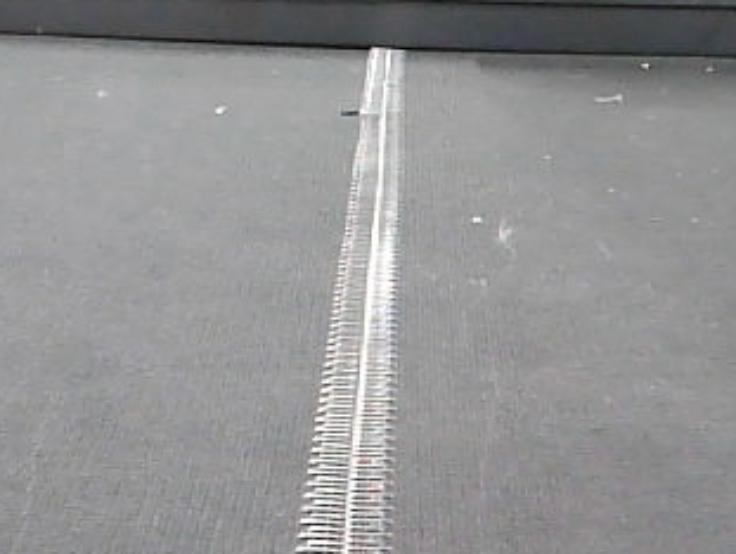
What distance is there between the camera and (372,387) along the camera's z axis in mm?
451

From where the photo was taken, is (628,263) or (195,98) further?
(195,98)

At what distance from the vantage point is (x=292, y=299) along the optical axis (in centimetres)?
52.7

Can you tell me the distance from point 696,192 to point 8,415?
1.342ft

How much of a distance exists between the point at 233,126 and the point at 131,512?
1.422 feet

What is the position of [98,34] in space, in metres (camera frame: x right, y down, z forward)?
(-0.222, -0.200, 0.991)

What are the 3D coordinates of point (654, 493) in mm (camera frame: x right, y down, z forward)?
(96, 72, 385)

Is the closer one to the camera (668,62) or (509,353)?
(509,353)

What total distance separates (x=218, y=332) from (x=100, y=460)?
105 millimetres

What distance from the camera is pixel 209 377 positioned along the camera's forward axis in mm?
456

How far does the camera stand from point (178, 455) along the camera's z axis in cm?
40.3

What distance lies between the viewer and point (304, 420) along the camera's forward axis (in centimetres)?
42.8

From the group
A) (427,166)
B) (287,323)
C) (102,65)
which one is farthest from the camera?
(102,65)

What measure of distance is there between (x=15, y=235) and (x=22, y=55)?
38.1 centimetres

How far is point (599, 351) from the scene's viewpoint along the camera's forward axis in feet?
1.584

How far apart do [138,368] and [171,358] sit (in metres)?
0.015

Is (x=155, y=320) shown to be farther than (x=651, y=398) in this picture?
Yes

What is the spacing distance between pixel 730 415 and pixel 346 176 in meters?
0.311

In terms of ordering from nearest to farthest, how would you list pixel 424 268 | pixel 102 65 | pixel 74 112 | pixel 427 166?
pixel 424 268 < pixel 427 166 < pixel 74 112 < pixel 102 65

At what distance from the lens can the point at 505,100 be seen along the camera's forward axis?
0.833 m

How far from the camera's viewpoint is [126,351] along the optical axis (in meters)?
0.476

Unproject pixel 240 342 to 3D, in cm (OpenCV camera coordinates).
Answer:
(-5.3, 2.7, 48.7)

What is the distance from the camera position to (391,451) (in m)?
0.408
